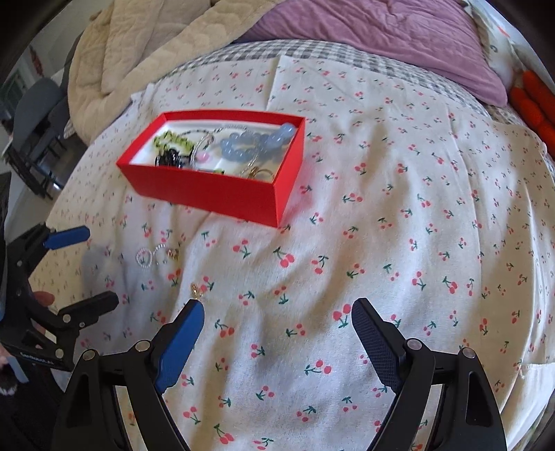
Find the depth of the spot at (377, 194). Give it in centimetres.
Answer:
18.7 cm.
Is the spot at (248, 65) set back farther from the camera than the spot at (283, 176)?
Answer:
Yes.
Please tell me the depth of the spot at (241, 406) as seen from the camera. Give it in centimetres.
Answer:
11.9 cm.
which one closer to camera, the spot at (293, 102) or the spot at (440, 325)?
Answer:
The spot at (440, 325).
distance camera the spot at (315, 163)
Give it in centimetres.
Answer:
21.4 cm.
